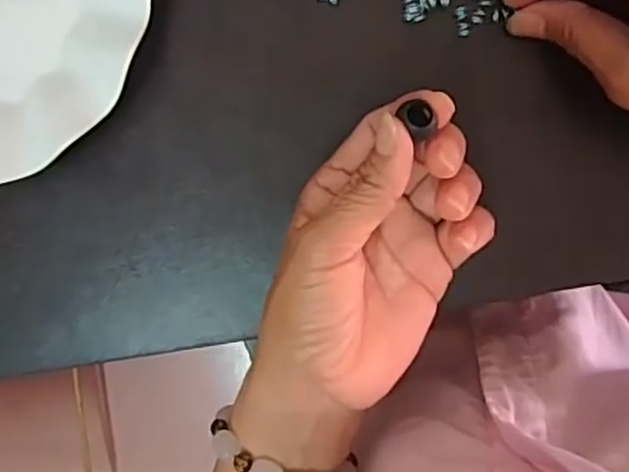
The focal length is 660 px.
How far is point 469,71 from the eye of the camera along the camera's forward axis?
0.308 meters

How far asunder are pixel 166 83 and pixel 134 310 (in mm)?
113

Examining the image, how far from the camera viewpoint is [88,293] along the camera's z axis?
32.6 centimetres

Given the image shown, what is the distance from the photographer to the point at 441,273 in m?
0.301

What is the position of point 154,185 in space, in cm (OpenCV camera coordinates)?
(-7.8, -2.5, 31.3)

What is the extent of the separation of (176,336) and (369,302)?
10.1 cm

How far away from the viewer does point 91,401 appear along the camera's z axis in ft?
3.367

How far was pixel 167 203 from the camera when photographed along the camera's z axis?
1.032 ft

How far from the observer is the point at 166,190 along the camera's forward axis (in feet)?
1.029

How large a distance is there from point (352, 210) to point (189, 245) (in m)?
0.099

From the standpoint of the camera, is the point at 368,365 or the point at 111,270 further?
the point at 111,270

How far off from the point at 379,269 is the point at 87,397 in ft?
2.766

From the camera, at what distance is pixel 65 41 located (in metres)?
0.307

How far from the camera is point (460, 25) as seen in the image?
1.002 ft

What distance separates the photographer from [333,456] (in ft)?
0.973

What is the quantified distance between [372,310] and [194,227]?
93 mm

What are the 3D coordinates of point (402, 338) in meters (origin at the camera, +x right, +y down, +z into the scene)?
(0.036, 0.042, 0.292)

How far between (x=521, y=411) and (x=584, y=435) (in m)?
0.023

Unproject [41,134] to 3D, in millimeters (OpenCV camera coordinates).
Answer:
(-133, -49, 306)
